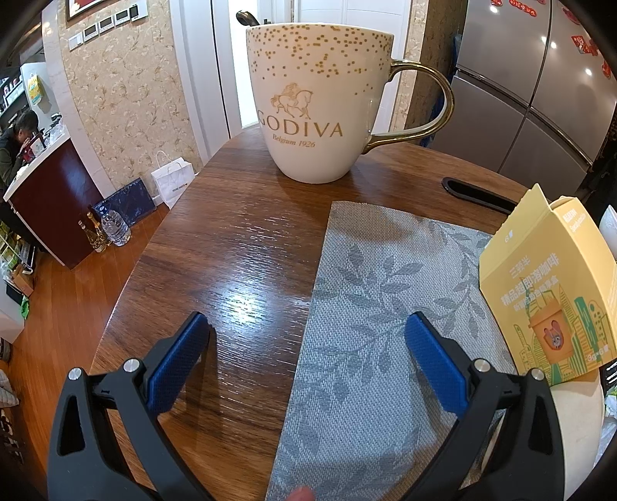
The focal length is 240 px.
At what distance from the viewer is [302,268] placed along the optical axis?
0.129 m

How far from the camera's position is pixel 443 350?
7.3 cm

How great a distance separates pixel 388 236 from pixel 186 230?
0.434 ft

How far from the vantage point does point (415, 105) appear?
922 millimetres

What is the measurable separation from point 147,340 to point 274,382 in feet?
0.241

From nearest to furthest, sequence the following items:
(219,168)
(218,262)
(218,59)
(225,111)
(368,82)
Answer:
(368,82), (218,262), (219,168), (218,59), (225,111)

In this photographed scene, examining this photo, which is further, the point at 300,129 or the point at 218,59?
the point at 218,59

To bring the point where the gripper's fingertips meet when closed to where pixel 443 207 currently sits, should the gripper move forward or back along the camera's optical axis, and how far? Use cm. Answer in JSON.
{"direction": "forward", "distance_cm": 2.9}

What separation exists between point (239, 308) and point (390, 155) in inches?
7.16

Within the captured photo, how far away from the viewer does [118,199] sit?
108.3cm

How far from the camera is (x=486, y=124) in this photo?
0.624m

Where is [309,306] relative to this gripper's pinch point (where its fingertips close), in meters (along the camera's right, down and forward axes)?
(0.002, -0.008, -0.014)

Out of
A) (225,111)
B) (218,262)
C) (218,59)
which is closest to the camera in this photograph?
(218,262)

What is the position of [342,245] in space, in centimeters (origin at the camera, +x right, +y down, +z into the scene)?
(2.1, -0.4, 13.8)

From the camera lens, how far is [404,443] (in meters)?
0.075

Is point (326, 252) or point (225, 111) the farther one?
point (225, 111)

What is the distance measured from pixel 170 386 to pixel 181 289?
6.7cm

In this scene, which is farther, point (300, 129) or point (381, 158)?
point (381, 158)

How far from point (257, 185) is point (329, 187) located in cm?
5.3

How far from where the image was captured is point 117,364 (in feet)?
0.301

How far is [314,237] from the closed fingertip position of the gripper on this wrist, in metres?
0.046

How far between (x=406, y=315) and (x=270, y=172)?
0.463ft

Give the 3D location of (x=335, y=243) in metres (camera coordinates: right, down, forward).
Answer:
(0.017, -0.005, 0.139)

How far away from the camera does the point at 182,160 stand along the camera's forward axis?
1254mm

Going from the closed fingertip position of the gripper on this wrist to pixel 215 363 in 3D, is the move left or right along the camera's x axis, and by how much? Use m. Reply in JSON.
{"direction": "left", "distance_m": 0.043}

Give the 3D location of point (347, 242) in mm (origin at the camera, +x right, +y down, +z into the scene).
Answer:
(24, -6, 139)

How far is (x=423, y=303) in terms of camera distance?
0.116 metres
